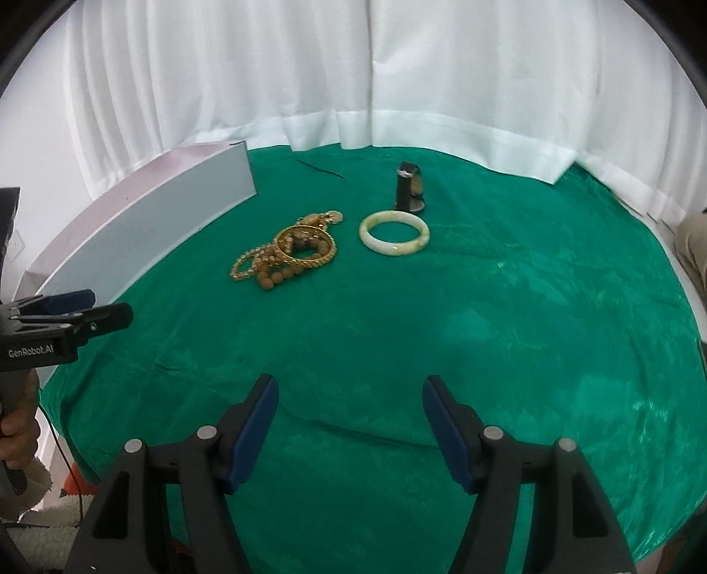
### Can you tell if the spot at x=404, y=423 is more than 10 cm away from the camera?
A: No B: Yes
B

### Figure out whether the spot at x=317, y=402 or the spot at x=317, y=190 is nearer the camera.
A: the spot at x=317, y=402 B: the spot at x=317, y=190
A

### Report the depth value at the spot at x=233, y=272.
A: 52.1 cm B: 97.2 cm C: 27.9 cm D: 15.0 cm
C

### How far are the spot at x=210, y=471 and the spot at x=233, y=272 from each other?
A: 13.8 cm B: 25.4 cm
B

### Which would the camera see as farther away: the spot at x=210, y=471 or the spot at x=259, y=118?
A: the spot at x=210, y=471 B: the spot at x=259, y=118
B

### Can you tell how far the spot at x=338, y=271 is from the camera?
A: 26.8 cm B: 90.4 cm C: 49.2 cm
A

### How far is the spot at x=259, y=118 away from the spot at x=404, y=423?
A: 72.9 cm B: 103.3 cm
A

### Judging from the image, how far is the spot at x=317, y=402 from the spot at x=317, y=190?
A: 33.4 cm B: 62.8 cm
A

